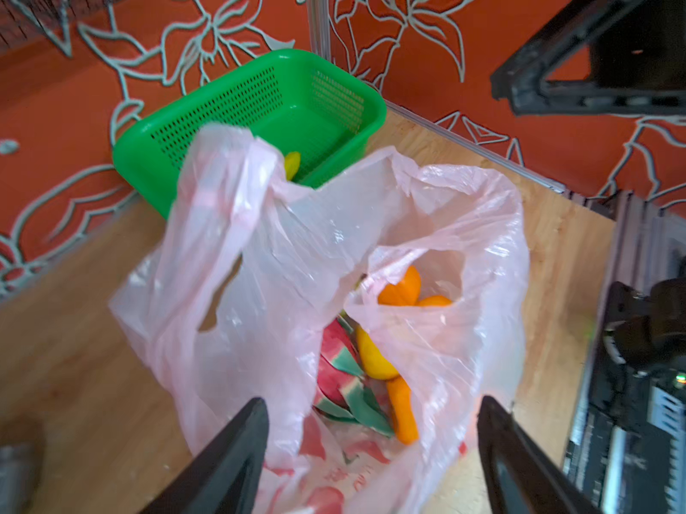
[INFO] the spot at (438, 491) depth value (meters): 0.325
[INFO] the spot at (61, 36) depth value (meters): 0.359
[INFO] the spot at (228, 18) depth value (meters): 0.500
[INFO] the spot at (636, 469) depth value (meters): 0.326
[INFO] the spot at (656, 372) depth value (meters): 0.350
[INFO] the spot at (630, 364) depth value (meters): 0.362
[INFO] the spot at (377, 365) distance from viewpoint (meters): 0.326
